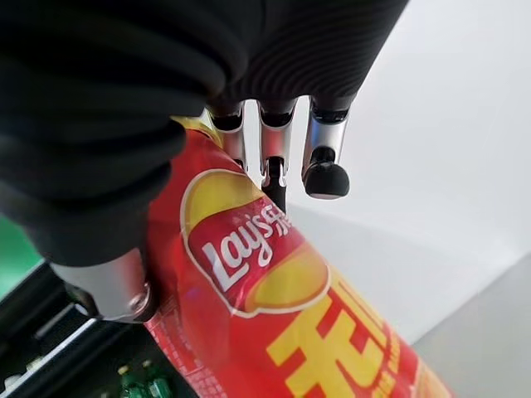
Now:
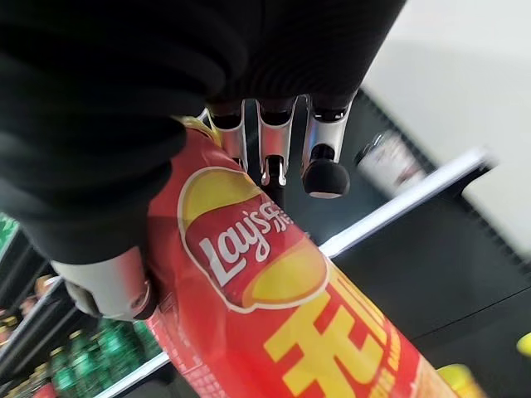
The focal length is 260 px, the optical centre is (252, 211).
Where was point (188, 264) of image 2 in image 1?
moved
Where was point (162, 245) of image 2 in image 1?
moved
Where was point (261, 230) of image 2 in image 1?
moved
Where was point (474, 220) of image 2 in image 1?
hidden
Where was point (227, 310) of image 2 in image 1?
moved
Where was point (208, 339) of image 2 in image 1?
moved
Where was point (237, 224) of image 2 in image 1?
moved
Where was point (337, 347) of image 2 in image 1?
moved
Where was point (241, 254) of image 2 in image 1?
moved
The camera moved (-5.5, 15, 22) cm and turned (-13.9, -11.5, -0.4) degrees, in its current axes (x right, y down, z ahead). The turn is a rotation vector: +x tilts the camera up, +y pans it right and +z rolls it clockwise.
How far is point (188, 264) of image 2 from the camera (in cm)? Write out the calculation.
Match in image 1: it moved, so can't triangulate
Depth by eye: about 7.9 cm
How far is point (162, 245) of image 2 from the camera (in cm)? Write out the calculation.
Match in image 1: it moved, so can't triangulate
Depth by eye: about 8.1 cm
